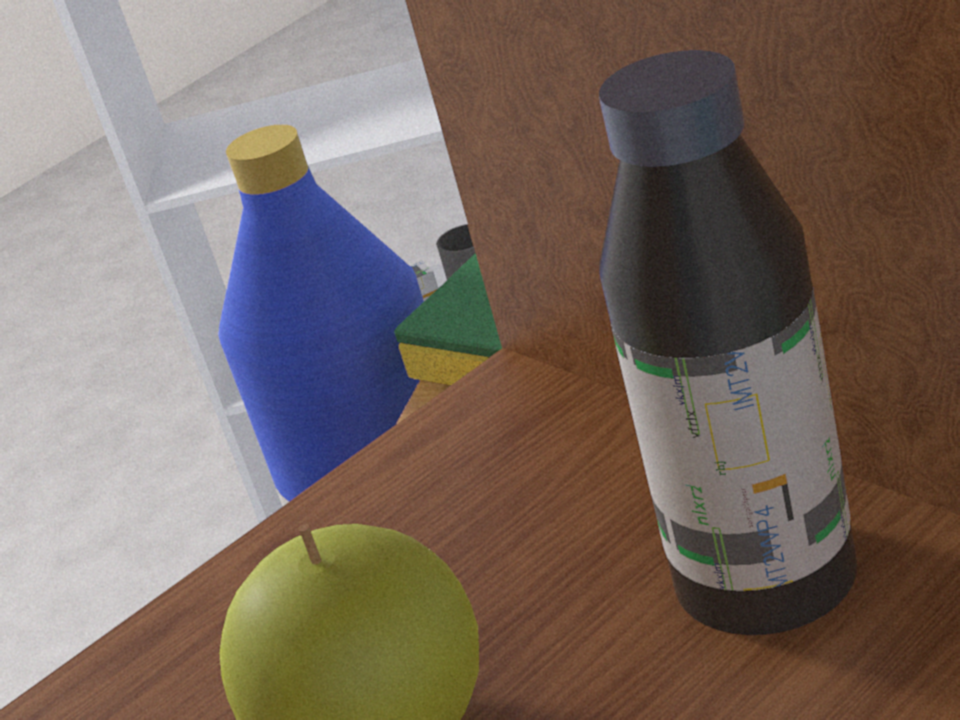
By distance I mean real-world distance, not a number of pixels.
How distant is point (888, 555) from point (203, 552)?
2.023 meters

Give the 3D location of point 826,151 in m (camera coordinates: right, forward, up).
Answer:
(0.083, 0.406, 0.050)

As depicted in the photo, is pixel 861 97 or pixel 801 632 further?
pixel 801 632

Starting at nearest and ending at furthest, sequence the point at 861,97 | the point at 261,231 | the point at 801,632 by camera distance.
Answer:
the point at 861,97 < the point at 801,632 < the point at 261,231

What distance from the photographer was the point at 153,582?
235.2 centimetres

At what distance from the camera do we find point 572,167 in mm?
484

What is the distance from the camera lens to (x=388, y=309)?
694mm

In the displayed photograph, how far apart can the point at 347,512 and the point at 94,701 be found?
0.305 feet

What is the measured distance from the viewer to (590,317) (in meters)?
0.518

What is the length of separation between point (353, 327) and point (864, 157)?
32.2 cm

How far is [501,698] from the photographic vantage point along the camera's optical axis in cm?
42.5

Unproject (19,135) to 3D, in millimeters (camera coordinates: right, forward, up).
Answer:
(-1004, 3687, 490)

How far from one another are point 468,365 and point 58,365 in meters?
2.418

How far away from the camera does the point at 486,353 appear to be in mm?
648

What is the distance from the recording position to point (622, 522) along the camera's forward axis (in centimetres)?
47.2

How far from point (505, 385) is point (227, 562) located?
0.108m

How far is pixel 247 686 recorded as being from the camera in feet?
1.271

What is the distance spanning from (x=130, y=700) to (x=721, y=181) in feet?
0.715

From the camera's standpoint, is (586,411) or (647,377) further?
(586,411)

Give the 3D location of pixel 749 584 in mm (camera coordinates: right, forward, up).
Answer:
(66, 412, -55)

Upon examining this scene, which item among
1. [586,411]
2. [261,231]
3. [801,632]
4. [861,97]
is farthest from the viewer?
[261,231]

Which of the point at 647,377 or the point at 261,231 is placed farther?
the point at 261,231

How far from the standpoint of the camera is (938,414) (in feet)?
1.398
